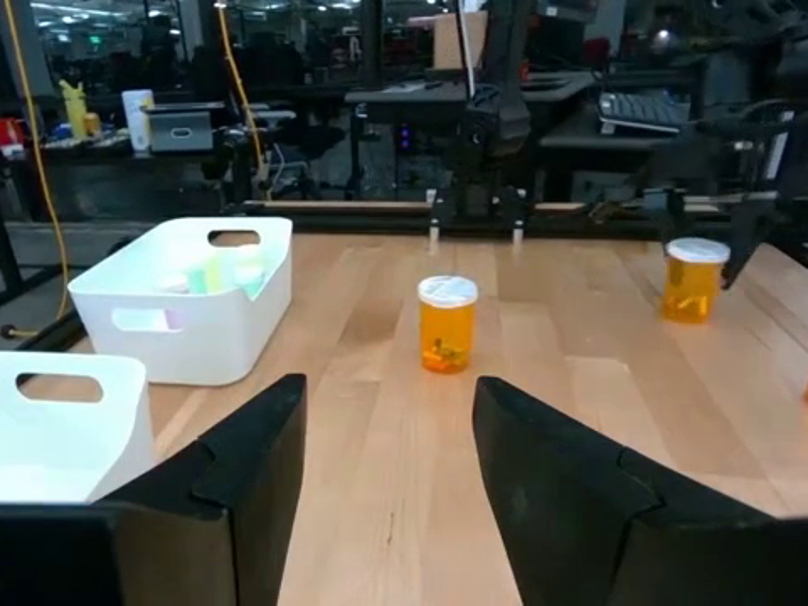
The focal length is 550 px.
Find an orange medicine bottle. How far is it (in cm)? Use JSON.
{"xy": [446, 292], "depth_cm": 42.0}
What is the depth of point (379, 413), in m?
0.394
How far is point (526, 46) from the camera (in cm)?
63.2
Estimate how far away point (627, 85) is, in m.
1.282
